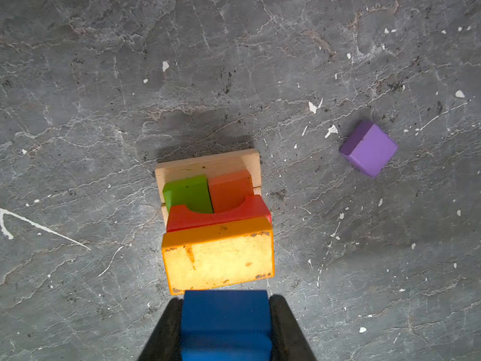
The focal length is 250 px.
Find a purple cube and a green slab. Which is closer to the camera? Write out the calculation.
Purple cube: pixel (369, 148), depth ≈ 19.2 cm
Green slab: pixel (186, 192), depth ≈ 16.8 cm
Compare the depths: 16.8 < 19.2
Answer: green slab
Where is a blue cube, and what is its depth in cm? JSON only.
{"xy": [226, 344], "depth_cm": 8.1}
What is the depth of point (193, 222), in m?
0.14
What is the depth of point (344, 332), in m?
0.26
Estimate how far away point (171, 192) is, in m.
0.17
